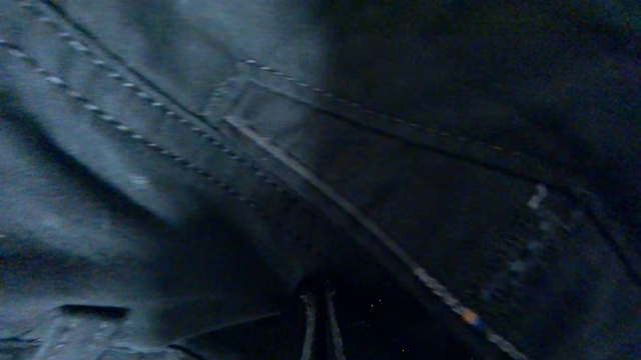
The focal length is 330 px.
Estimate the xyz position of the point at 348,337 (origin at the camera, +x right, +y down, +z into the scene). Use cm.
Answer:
(0.5, 3.0, 6.1)

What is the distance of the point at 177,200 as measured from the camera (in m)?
0.107

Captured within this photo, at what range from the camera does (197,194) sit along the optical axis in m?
0.107

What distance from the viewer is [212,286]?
0.348ft

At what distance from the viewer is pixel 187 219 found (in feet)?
0.352

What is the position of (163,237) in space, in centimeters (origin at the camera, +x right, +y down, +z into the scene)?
(-5.2, 1.8, 10.6)

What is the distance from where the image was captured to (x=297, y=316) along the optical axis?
0.069 meters

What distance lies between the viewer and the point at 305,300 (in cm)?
7.6

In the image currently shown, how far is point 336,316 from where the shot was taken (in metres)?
0.069

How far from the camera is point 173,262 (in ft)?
0.346

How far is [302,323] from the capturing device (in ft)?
0.219
